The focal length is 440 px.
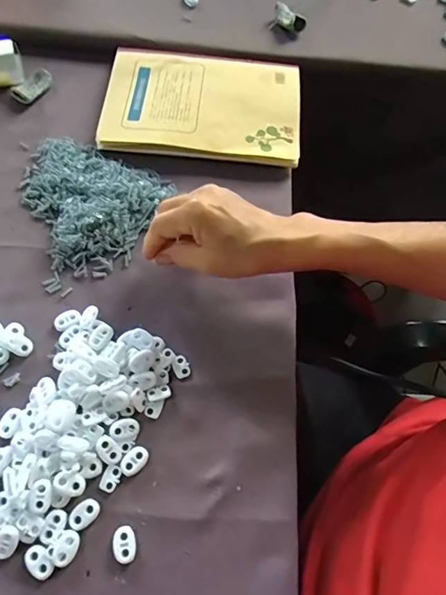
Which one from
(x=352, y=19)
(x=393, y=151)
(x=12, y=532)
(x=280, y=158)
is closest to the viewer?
(x=12, y=532)

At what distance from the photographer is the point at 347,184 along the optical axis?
79.9cm

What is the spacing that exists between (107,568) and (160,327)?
17.9cm

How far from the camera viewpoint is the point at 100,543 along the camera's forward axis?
31.7 centimetres

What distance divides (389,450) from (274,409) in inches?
4.35

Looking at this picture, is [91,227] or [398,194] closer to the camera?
[91,227]

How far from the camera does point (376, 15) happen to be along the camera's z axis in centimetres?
55.3

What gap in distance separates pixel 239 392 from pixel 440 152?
0.523m

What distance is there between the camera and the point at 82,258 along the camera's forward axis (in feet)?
1.321

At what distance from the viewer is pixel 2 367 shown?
36.2 cm

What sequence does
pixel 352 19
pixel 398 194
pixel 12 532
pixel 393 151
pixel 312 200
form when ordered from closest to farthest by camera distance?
pixel 12 532 → pixel 352 19 → pixel 393 151 → pixel 398 194 → pixel 312 200

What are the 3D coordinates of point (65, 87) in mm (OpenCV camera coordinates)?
(-181, -241, 499)

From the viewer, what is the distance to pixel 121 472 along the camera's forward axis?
0.335 meters

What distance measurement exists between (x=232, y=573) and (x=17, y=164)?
1.368 ft

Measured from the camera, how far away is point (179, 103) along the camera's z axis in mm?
468

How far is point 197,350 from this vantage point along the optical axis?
0.376 m

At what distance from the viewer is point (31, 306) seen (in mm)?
385

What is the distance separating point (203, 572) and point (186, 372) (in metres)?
0.141

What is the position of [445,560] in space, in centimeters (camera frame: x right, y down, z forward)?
(13.1, 15.5, 26.7)

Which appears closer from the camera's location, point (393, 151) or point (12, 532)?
point (12, 532)

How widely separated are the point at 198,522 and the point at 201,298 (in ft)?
0.582

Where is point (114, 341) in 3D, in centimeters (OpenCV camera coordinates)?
(-9.1, 3.7, 36.8)

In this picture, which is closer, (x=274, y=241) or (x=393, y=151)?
(x=274, y=241)
